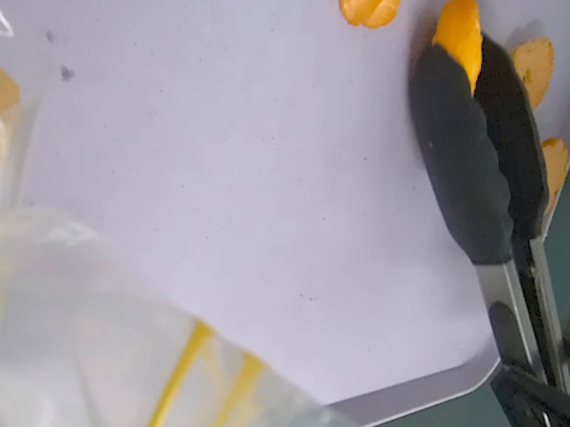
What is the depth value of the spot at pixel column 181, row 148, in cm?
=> roughly 21.2 cm
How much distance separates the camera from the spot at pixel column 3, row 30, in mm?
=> roughly 160 mm
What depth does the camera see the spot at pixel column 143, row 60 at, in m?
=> roughly 0.194 m
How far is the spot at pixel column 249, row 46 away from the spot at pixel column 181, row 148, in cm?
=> roughly 4.1 cm
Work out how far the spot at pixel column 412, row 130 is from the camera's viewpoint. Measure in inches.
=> roughly 11.8 in
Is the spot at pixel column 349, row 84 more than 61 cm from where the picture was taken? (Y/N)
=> N
